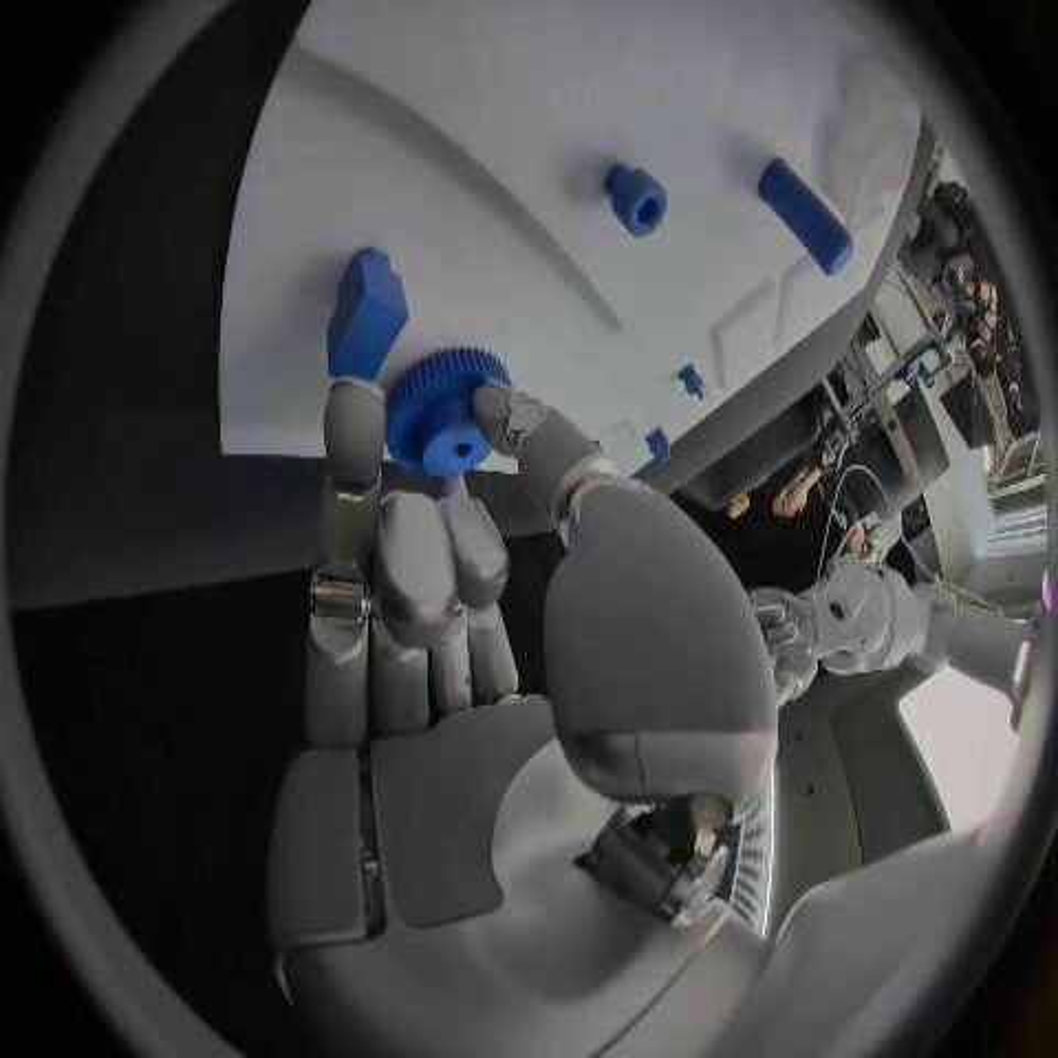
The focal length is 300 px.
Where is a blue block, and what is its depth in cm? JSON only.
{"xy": [369, 309], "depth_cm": 5.1}
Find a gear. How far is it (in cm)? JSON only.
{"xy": [450, 411], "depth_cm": 11.7}
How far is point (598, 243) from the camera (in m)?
0.075
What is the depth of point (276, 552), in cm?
16.3
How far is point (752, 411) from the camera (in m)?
0.393
